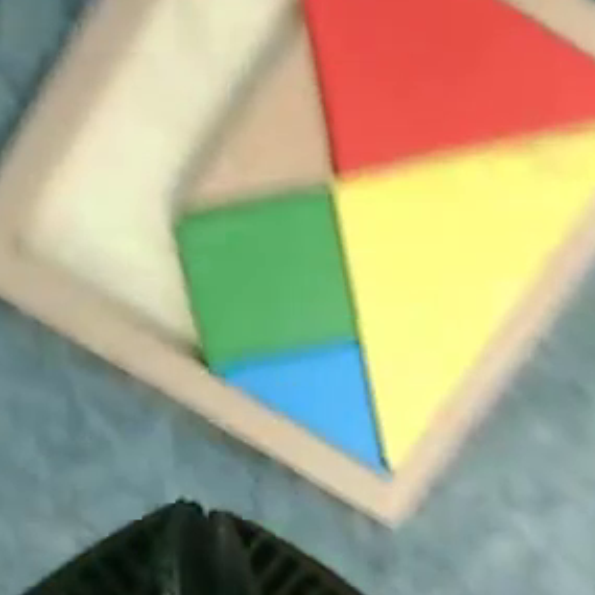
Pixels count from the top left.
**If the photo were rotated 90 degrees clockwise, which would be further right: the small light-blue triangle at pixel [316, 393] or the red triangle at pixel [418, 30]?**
The red triangle

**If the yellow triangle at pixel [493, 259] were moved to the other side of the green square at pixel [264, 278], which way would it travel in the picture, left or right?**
Left

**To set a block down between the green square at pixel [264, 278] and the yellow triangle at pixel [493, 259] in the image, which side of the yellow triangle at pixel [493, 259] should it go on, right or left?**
Left

